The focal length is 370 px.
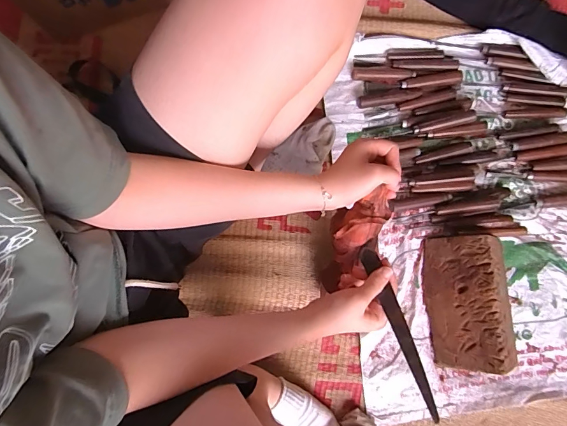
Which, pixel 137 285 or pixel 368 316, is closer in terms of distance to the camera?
pixel 137 285

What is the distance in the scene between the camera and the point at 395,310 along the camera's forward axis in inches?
17.10

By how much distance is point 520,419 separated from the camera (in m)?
0.59

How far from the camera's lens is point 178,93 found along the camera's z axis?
1.126ft

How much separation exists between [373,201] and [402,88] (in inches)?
13.43

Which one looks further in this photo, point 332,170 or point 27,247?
point 332,170

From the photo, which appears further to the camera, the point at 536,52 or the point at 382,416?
the point at 536,52

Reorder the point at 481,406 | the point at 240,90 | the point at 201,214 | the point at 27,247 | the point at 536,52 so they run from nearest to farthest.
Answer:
the point at 27,247, the point at 240,90, the point at 201,214, the point at 481,406, the point at 536,52

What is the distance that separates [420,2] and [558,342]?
2.182 ft

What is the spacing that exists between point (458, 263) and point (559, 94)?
0.38 m

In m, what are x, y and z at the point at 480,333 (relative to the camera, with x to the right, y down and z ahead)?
(0.298, 0.183, 0.559)

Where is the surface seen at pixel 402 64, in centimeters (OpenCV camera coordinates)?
(22.4, -27.8, 69.2)

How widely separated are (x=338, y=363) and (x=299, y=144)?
0.38 metres

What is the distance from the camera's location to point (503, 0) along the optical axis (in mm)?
650

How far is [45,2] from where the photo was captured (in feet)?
1.99

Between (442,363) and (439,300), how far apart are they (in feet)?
0.32

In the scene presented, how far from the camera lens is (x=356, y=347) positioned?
2.008ft

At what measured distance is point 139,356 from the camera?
1.083 feet

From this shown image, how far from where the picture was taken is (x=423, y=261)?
0.63m

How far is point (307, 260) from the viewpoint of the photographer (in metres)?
0.64

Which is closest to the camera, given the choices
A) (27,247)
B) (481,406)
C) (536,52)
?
(27,247)

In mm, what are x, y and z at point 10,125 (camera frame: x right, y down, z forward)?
(-173, -55, 233)

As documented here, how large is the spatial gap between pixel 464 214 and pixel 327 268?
0.824 feet
